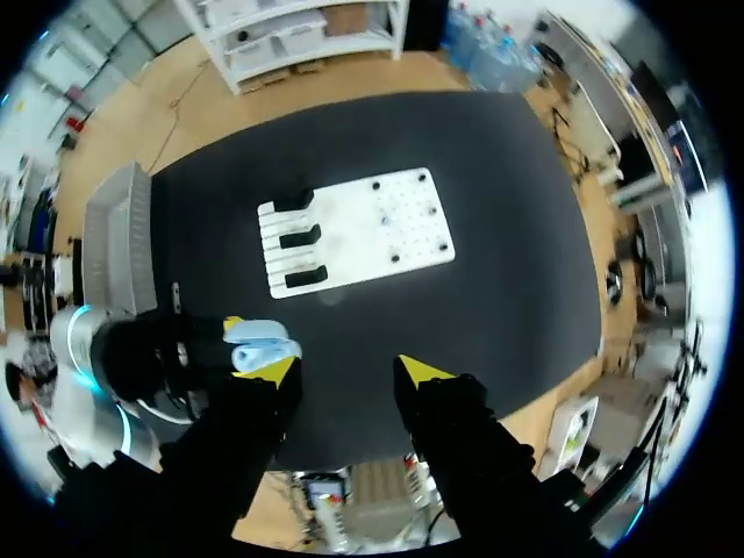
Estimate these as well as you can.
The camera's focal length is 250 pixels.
the white board located at column 384, row 223 physical width:
160 millimeters
the white board located at column 384, row 223 tip-to-tip length:
293 millimeters
the white board located at column 384, row 223 camera distance:
374 millimeters
